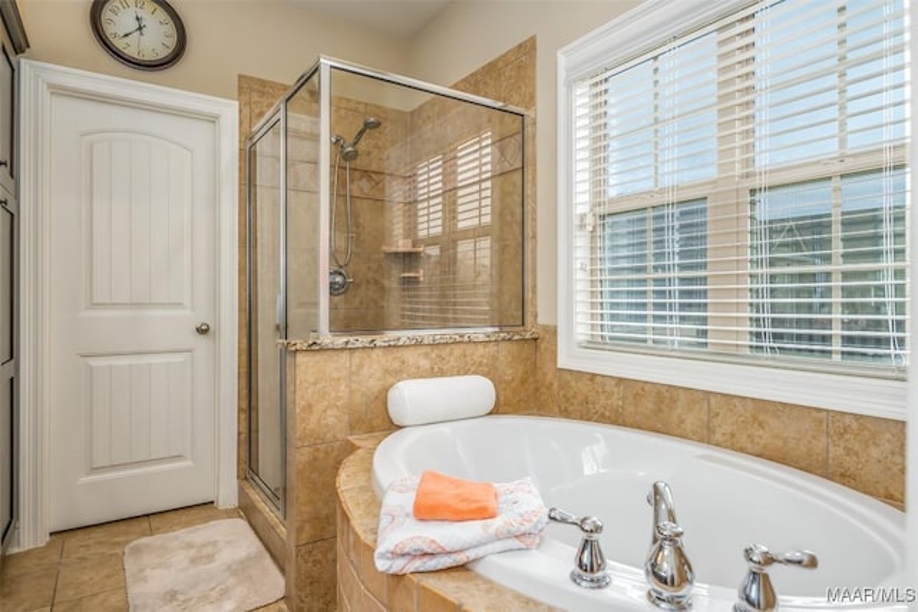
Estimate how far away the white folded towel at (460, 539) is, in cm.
92.4
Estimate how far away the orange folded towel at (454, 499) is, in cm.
99.3
